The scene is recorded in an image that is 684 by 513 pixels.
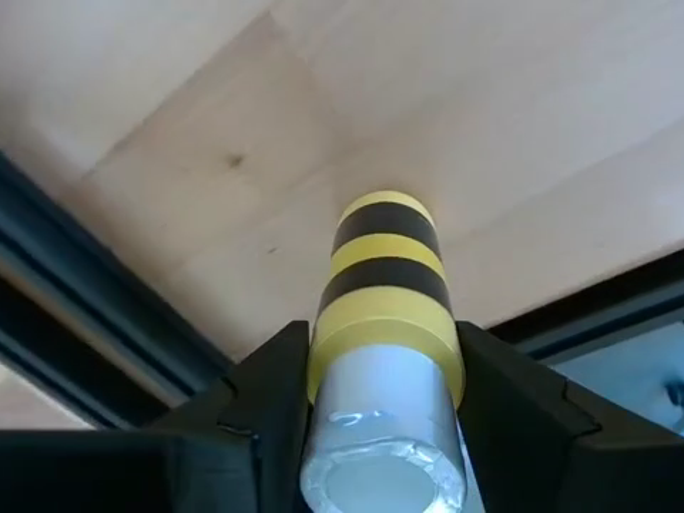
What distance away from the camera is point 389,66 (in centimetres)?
13.6

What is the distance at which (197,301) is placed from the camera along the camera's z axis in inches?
7.65

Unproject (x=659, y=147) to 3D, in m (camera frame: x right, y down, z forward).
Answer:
(0.098, -0.034, 0.143)

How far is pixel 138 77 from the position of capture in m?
0.144

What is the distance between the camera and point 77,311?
179 mm

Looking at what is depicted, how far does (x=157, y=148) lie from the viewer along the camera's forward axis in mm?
156

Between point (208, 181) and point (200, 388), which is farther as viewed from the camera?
point (200, 388)

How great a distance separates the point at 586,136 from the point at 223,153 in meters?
0.116

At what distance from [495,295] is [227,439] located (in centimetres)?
14.9

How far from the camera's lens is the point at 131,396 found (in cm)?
21.7

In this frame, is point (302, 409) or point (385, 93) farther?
point (385, 93)

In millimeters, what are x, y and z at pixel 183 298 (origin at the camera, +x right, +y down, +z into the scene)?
(-67, 18, 194)

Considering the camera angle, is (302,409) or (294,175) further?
(294,175)

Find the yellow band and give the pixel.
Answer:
(384, 335)

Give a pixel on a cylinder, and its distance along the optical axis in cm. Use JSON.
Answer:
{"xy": [384, 287], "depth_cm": 9.3}

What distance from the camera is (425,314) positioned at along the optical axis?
0.089 meters

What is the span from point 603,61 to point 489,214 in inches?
2.17

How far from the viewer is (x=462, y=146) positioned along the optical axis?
14.7 centimetres

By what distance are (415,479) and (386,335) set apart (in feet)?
0.080
